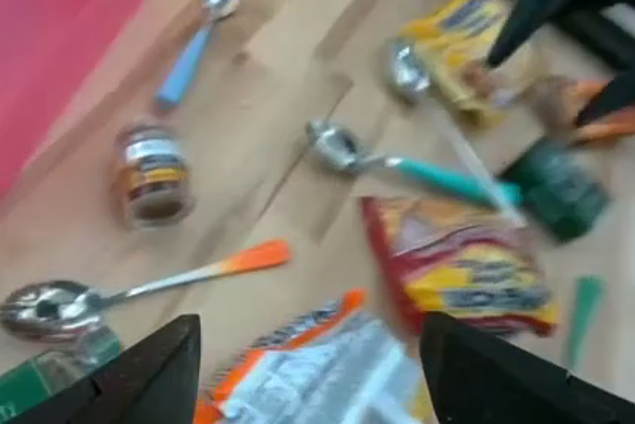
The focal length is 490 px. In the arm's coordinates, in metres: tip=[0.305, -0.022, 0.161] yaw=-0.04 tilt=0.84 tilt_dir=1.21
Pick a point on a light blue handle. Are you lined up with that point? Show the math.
Light blue handle: pixel (175, 85)
Where the gripper would land if lowered vertically: (179, 414)
Gap right in the image ≈ -0.021 m
Gap up in the image ≈ 0.212 m
Image right, in the arm's axes = (cos(yaw), sin(yaw)) = (cos(-0.04), sin(-0.04)) = (0.999, -0.040)
Image up, in the arm's axes = (-sin(yaw), cos(yaw)) = (0.040, 0.999)
Move = gap right × image right + gap up × image up = -0.021 × (0.999, -0.040) + 0.212 × (0.040, 0.999) = (-0.012, 0.213) m
New position = tip + move = (0.305, -0.022) + (-0.012, 0.213) = (0.293, 0.191) m
Distance to move = √((-0.012)² + 0.213²) = 0.213 m
Lined up (within 0.02 m)? 0.213 ≥ 0.02, so no
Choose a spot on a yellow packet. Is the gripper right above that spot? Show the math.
Yellow packet: pixel (453, 33)
Where the gripper would land if lowered vertically: (179, 414)
Gap right in the image ≈ 0.212 m
Gap up in the image ≈ 0.324 m
Image right, in the arm's axes = (cos(yaw), sin(yaw)) = (cos(-0.04), sin(-0.04)) = (0.999, -0.040)
Image up, in the arm's axes = (-sin(yaw), cos(yaw)) = (0.040, 0.999)
Move = gap right × image right + gap up × image up = 0.212 × (0.999, -0.040) + 0.324 × (0.040, 0.999) = (0.225, 0.315) m
New position = tip + move = (0.305, -0.022) + (0.225, 0.315) = (0.530, 0.293) m
Distance to move = √(0.225² + 0.315²) = 0.387 m
Lined up (within 0.02 m)? 0.387 ≥ 0.02, so no
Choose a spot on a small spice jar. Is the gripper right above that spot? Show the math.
Small spice jar: pixel (151, 183)
Where the gripper would land if lowered vertically: (179, 414)
Gap right in the image ≈ -0.031 m
Gap up in the image ≈ 0.117 m
Image right, in the arm's axes = (cos(yaw), sin(yaw)) = (cos(-0.04), sin(-0.04)) = (0.999, -0.040)
Image up, in the arm's axes = (-sin(yaw), cos(yaw)) = (0.040, 0.999)
Move = gap right × image right + gap up × image up = -0.031 × (0.999, -0.040) + 0.117 × (0.040, 0.999) = (-0.026, 0.118) m
New position = tip + move = (0.305, -0.022) + (-0.026, 0.118) = (0.279, 0.096) m
Distance to move = √((-0.026)² + 0.118²) = 0.121 m
Lined up (within 0.02 m)? 0.121 ≥ 0.02, so no
